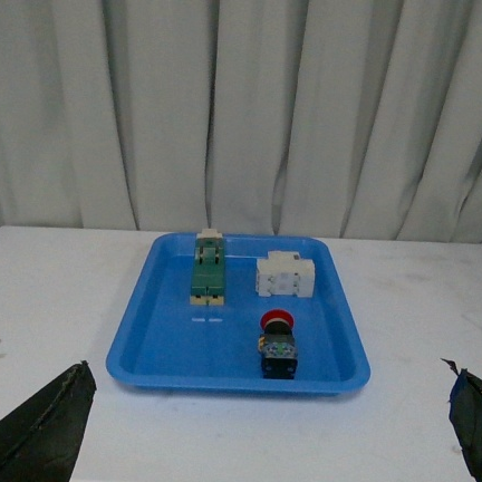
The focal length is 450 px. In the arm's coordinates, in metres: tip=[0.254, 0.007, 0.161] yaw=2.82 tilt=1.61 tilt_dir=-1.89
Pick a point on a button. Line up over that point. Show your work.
Button: at (279, 344)
Where the gripper would land: below the image
Offset right in the image ≈ 0.053 m
Offset up in the image ≈ 0.297 m
Image right, in the arm's axes = (cos(yaw), sin(yaw)) = (cos(2.82), sin(2.82)) = (-0.949, 0.316)
Image up, in the arm's axes = (-sin(yaw), cos(yaw)) = (-0.316, -0.949)
Move = offset right * image right + offset up * image up = 0.053 * (-0.949, 0.316) + 0.297 * (-0.316, -0.949) = (-0.144, -0.265) m
Goal = tip + move = (0.254, 0.007) + (-0.144, -0.265) = (0.110, -0.258) m
Distance to move = sqrt((-0.144)^2 + (-0.265)^2) = 0.302 m
Lined up before the move (within 0.02 m)? 0.302 >= 0.02, so no
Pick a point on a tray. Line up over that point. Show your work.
Tray: at (171, 346)
Where the gripper would land: below the image
Offset right in the image ≈ -0.064 m
Offset up in the image ≈ 0.333 m
Image right, in the arm's axes = (cos(yaw), sin(yaw)) = (cos(2.82), sin(2.82)) = (-0.949, 0.316)
Image up, in the arm's axes = (-sin(yaw), cos(yaw)) = (-0.316, -0.949)
Move = offset right * image right + offset up * image up = -0.064 * (-0.949, 0.316) + 0.333 * (-0.316, -0.949) = (-0.044, -0.336) m
Goal = tip + move = (0.254, 0.007) + (-0.044, -0.336) = (0.210, -0.329) m
Distance to move = sqrt((-0.044)^2 + (-0.336)^2) = 0.339 m
Lined up before the move (within 0.02 m)? 0.339 >= 0.02, so no
